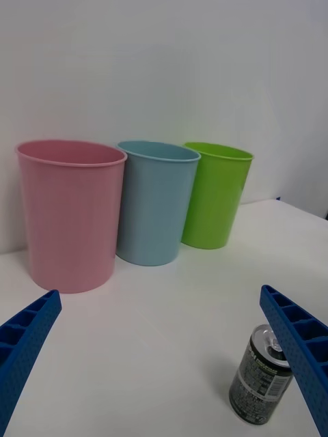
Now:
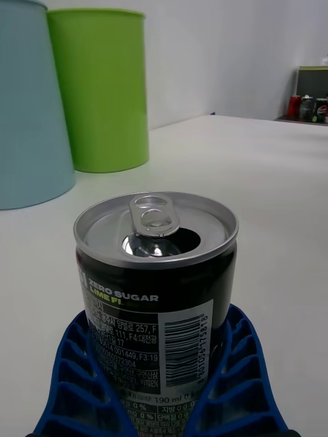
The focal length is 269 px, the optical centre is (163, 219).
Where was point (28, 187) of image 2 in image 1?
[157, 255]
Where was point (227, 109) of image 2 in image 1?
[292, 195]
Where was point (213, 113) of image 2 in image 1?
[278, 198]
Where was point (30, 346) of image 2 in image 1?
[176, 366]
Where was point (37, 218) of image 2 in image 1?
[160, 278]
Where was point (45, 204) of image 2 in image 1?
[162, 267]
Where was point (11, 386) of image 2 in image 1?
[172, 384]
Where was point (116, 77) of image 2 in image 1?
[226, 193]
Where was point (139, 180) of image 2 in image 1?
[222, 262]
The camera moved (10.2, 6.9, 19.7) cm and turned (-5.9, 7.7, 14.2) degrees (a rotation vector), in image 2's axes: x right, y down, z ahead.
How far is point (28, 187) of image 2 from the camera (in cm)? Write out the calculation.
In image 1: (157, 255)
Lens distortion: small
Corrected for the turn = (157, 255) rotated by (5.9, -7.7, -14.2) degrees = (127, 232)
Disparity in x = 127 - 28 = 99 px
Pixels from centre = 127 - 163 = -36 px
Depth = (focal length × move right - pixels from centre × move ahead) / disparity = (269 × 10.2 - (-36) × 19.7) / 99 = (2743.8 - (-709.2)) / 99 = 3453 / 99 = 34.9 cm
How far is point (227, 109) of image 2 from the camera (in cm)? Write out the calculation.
In image 1: (292, 195)
Lens distortion: small
Corrected for the turn = (292, 195) rotated by (5.9, -7.7, -14.2) degrees = (240, 143)
Disparity in y = 143 - 109 = 34 px
Pixels from centre = 143 - 219 = -76 px
Depth = (focal length × move down - pixels from centre × move ahead) / disparity = (269 × 6.9 - (-76) × 19.7) / 34 = (1856.1 - (-1497.2)) / 34 = 3353.3 / 34 = 98.6 cm
